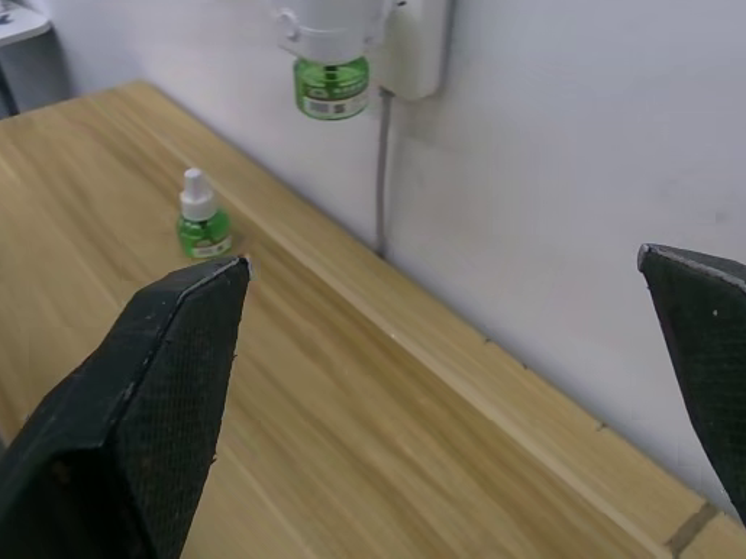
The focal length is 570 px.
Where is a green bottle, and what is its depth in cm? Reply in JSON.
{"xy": [204, 229], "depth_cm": 48.8}
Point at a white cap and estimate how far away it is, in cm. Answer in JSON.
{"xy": [199, 197], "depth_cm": 47.5}
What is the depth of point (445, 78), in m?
0.384
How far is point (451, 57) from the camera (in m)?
0.373
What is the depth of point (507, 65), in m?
0.345
